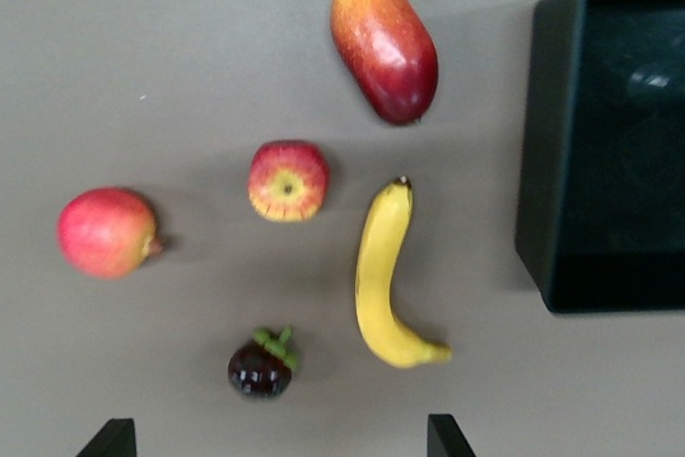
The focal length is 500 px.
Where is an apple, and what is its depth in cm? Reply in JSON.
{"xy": [288, 183], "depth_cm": 38.5}
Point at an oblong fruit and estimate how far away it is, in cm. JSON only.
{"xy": [383, 43], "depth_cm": 35.6}
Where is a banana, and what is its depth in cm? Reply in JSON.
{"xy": [386, 336], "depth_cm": 45.8}
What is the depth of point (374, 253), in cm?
43.0
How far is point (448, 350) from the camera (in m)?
0.486
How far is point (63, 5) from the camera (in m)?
0.403
